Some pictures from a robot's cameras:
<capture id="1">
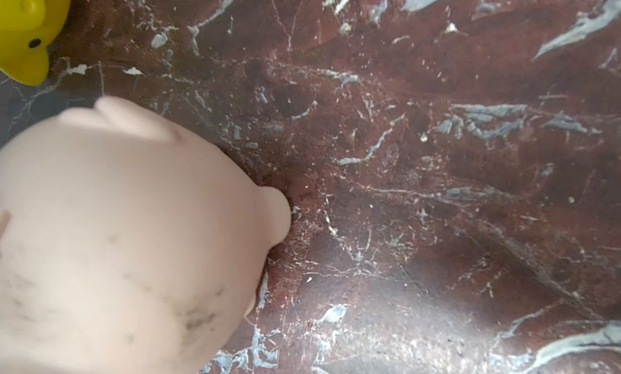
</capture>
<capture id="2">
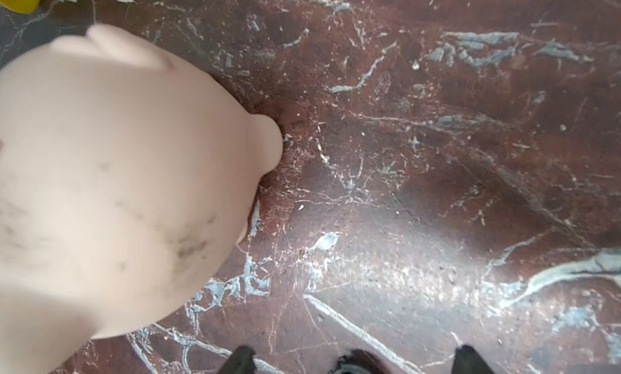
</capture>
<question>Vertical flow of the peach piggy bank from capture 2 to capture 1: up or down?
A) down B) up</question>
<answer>A) down</answer>
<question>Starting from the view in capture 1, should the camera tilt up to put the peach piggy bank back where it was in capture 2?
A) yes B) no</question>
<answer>B) no</answer>
